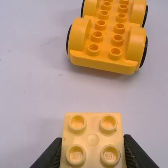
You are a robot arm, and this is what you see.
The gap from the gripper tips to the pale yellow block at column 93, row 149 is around 1 cm.
